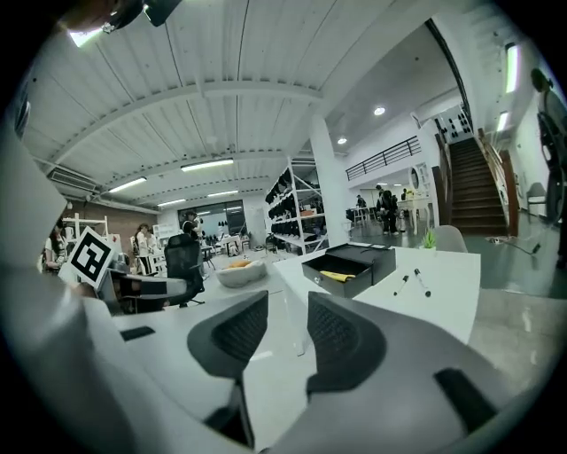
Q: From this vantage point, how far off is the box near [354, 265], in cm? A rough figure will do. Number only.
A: 45
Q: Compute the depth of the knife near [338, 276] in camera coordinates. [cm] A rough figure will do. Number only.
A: 42
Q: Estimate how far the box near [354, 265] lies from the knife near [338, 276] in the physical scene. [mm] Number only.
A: 81
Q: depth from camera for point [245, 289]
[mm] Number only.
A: 2124
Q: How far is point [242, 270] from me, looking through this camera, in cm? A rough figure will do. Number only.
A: 219
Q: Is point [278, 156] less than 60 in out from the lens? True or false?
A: false
